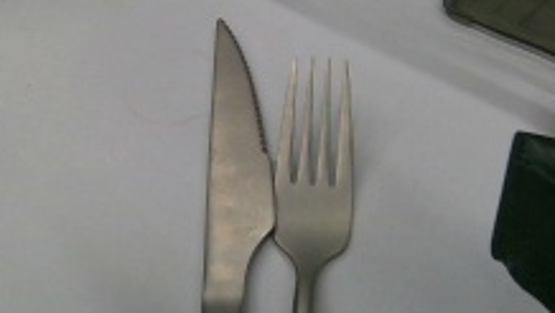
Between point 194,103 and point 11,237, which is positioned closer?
point 11,237

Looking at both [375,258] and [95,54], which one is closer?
[375,258]

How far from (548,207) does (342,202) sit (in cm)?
8.8

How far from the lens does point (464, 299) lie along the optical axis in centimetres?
15.6

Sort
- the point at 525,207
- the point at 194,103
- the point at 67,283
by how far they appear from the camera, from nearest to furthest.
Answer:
the point at 525,207, the point at 67,283, the point at 194,103

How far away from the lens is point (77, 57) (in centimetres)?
21.6

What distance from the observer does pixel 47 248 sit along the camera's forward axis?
16.5 centimetres

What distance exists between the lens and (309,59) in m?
0.210

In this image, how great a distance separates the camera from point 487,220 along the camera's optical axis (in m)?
0.170

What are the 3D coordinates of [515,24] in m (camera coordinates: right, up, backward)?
(0.081, 0.047, -0.207)

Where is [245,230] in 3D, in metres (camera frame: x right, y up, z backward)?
(-0.010, -0.021, -0.166)

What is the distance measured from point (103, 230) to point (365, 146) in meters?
0.088

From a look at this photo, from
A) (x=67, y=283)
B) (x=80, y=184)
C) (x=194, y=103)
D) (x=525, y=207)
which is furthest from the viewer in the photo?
(x=194, y=103)

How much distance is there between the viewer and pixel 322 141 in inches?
7.32

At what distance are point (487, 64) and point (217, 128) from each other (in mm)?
97

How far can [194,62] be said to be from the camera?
212 millimetres

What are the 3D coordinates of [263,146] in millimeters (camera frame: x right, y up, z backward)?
(-5, 4, -184)

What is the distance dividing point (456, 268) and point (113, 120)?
119 mm

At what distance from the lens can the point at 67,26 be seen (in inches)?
8.97

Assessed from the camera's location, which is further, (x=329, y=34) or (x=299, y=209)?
(x=329, y=34)

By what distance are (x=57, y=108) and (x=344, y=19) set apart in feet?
0.387

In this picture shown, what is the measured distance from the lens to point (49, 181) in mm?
179

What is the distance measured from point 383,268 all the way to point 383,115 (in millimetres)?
55
